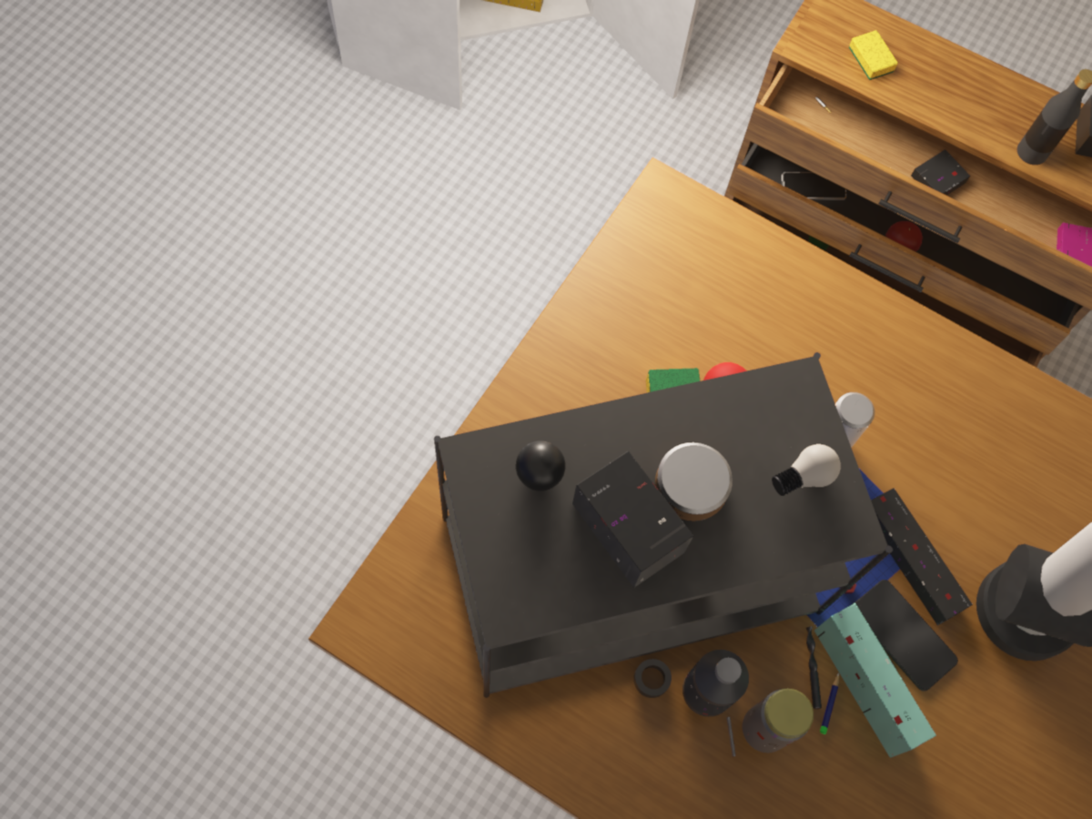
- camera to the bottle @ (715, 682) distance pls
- 4.9 feet.
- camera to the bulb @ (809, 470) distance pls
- 4.5 feet.
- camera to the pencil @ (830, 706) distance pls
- 5.3 feet.
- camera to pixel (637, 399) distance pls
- 4.7 feet.
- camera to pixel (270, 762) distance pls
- 8.1 feet.
